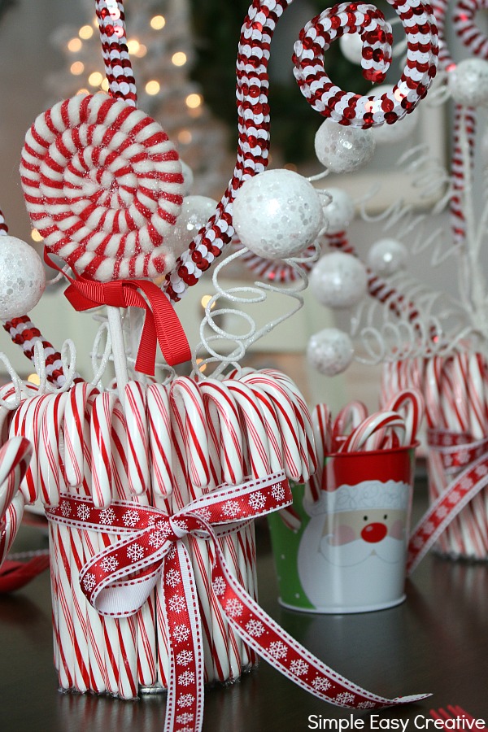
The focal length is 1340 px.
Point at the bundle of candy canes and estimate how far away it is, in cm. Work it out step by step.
Pixel: (364, 430)
Edges: (316, 450), (423, 404)
Size in the image = sqrt((423 - 316)^2 + (450 - 404)^2) = 116 px
True size: about 6.6 cm
Distance from the camera = focal length * true size / size in the image = 1340 * 6.6 / 116 = 76.2 cm
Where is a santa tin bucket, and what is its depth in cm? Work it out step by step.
Pixel: (349, 534)
Edges: (308, 611), (396, 448)
Size in the image = sqrt((396 - 308)^2 + (611 - 448)^2) = 185 px
True size: about 10.3 cm
Distance from the camera = focal length * true size / size in the image = 1340 * 10.3 / 185 = 74.6 cm
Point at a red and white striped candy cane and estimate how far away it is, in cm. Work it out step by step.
Pixel: (102, 448)
Edges: (101, 505), (102, 392)
Size in the image = sqrt((102 - 101)^2 + (505 - 392)^2) = 113 px
True size: about 5.1 cm
Distance from the camera = focal length * true size / size in the image = 1340 * 5.1 / 113 = 60.5 cm
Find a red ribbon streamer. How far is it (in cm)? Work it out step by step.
Pixel: (130, 297)
Edges: (44, 253), (190, 354)
Size in the image = sqrt((190 - 44)^2 + (354 - 253)^2) = 178 px
True size: about 8.6 cm
Distance from the camera = focal length * true size / size in the image = 1340 * 8.6 / 178 = 64.7 cm
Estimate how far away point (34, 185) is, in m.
0.648
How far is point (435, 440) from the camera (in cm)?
84.9
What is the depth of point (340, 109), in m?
0.621
